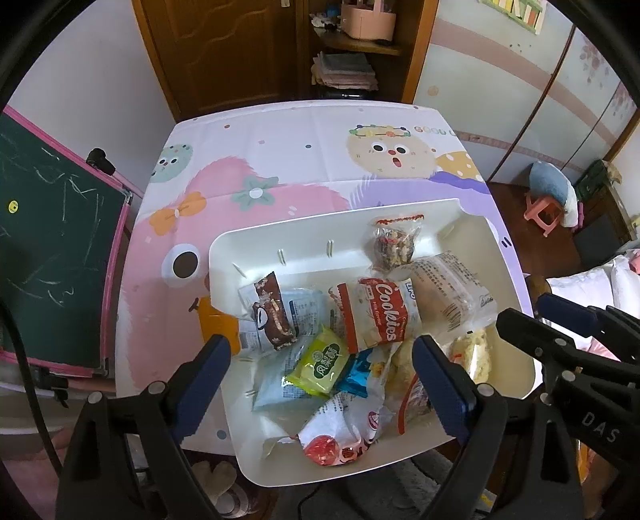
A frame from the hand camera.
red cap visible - No
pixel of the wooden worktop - No wooden worktop in this image
